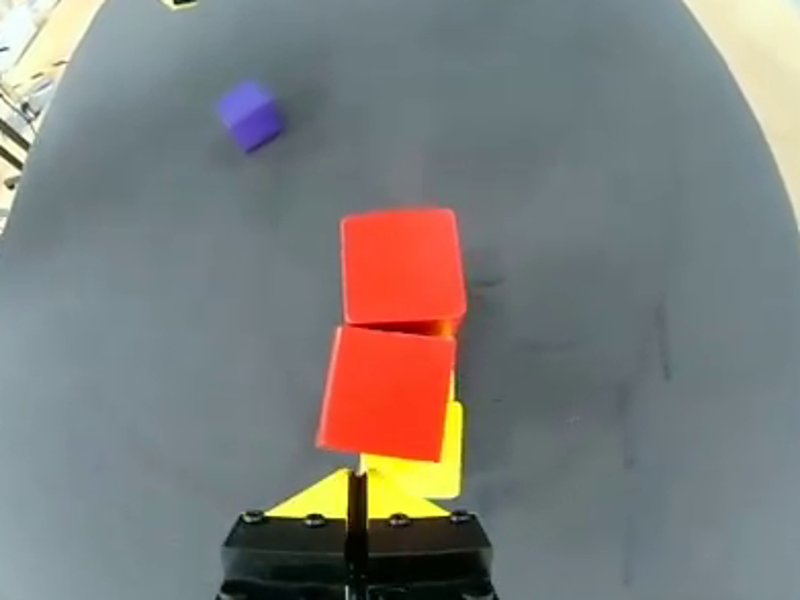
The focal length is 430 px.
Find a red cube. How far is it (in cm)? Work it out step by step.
Location: (389, 377)
Edges: (378, 454), (396, 332)
Apparent size = sqrt((396 - 378)^2 + (454 - 332)^2) = 123 px
Physical size ≈ 3.0 cm
Distance = focal length * physical size / apparent size = 430 * 3.0 / 123 = 10.5 cm
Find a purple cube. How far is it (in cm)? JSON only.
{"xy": [248, 111], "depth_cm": 23.6}
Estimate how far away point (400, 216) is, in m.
0.112
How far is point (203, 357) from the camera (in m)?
0.231
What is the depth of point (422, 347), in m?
0.104
